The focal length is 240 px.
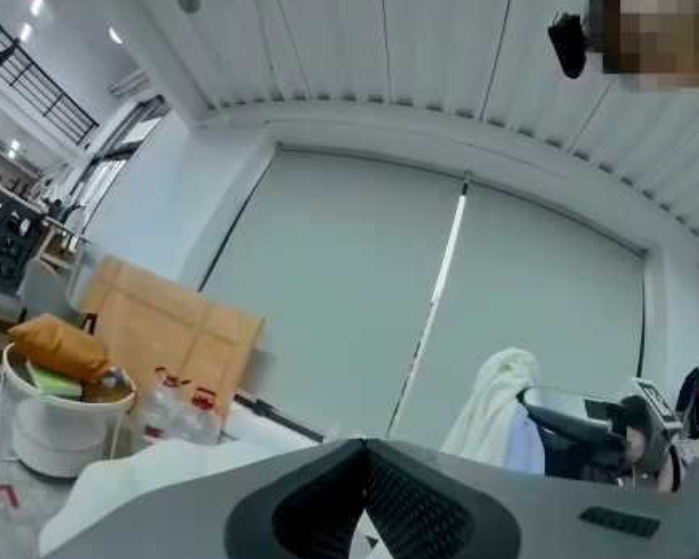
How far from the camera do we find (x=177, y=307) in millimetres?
1559

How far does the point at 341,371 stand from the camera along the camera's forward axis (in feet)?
4.932

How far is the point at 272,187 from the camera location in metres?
2.245

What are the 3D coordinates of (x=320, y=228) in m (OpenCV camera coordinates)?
(-0.231, -0.409, 1.954)

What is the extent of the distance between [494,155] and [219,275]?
2.469 meters

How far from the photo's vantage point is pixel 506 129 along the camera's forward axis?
5.526 feet

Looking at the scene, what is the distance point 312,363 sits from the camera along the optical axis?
5.100 feet

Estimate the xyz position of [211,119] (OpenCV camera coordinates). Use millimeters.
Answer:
(-1605, -1922, 2467)

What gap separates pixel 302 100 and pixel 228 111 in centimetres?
93.7

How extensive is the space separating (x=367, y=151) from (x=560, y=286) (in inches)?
78.52

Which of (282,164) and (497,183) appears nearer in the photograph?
(497,183)

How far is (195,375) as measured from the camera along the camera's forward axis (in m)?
1.334

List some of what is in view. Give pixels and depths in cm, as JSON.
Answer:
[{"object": "cloth", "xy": [498, 397], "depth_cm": 16.1}]

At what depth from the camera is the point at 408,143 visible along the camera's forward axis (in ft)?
6.493

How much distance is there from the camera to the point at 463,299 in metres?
1.553

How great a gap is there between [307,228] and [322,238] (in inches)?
6.53

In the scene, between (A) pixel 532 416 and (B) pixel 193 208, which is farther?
(B) pixel 193 208

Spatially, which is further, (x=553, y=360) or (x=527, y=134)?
(x=527, y=134)
